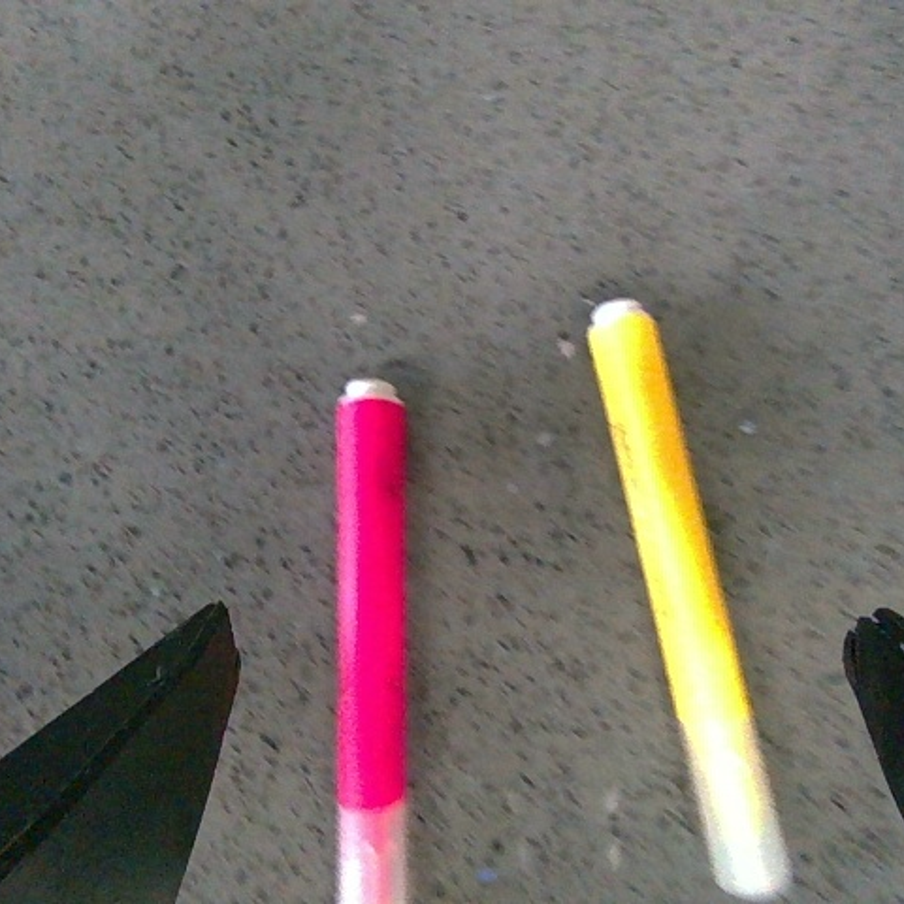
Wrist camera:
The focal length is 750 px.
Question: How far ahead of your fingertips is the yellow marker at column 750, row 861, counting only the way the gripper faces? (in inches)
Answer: Approximately 0.7 in.

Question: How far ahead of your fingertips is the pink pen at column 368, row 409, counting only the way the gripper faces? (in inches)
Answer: Approximately 3.3 in.

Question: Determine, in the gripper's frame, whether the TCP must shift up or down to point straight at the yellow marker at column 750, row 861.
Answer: Down.

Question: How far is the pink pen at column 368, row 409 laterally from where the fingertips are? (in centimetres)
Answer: 3.2 cm left.

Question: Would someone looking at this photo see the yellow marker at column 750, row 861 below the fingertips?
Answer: Yes.

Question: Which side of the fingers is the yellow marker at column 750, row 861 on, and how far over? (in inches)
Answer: 2.0 in right.

